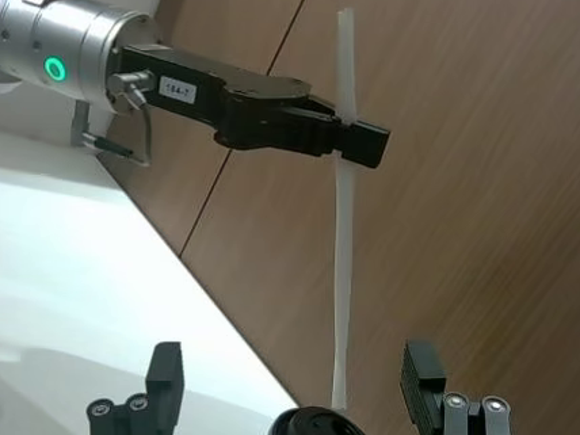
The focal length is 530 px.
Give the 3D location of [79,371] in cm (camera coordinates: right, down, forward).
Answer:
(-18.7, 13.7, 45.6)

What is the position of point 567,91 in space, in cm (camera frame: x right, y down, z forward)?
(22.3, -10.1, 44.4)

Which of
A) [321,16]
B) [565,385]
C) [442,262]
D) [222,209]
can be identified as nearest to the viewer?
[565,385]

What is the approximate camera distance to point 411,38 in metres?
0.557

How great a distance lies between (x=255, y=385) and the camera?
57.6 centimetres

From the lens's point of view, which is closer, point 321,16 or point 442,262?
point 442,262

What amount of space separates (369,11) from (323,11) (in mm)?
72

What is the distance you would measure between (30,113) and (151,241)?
0.353m

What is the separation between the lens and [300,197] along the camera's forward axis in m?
0.634

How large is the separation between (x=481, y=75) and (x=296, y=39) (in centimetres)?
26.4

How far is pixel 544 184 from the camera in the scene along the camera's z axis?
1.463 feet

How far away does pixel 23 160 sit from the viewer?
0.823 m

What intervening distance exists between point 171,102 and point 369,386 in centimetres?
36.9

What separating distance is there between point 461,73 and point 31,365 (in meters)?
0.467

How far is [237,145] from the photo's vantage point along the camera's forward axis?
24.7 cm

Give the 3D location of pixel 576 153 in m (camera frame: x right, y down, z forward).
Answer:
(0.225, -0.050, 0.433)

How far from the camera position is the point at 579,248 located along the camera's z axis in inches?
16.53

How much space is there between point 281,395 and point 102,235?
337 mm

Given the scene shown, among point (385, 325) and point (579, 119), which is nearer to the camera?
point (579, 119)

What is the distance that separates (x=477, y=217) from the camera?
1.576 feet

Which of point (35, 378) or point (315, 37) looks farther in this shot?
point (315, 37)

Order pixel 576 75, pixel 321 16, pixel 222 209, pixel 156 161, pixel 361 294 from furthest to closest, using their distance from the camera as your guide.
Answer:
pixel 156 161
pixel 222 209
pixel 321 16
pixel 361 294
pixel 576 75

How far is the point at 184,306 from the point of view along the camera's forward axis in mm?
659
